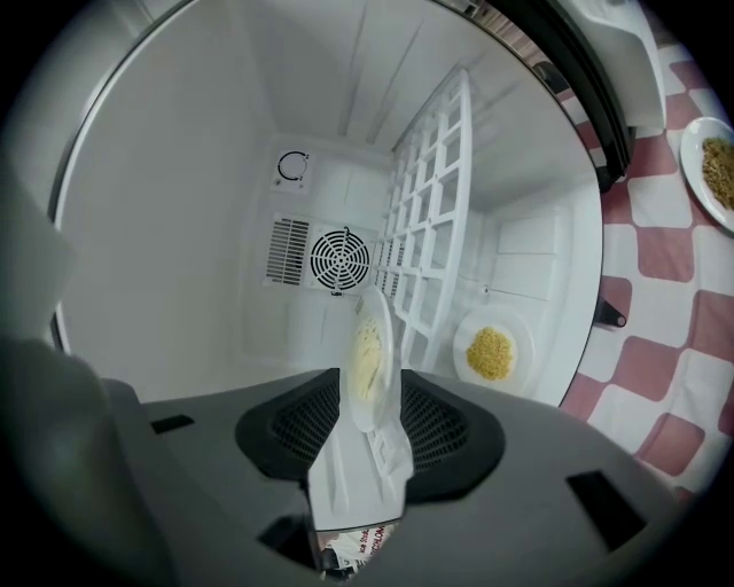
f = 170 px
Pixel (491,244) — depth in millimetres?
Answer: It's about 267 millimeters away.
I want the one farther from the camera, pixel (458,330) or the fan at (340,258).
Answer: That's pixel (458,330).
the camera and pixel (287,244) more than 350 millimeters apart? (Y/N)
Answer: N
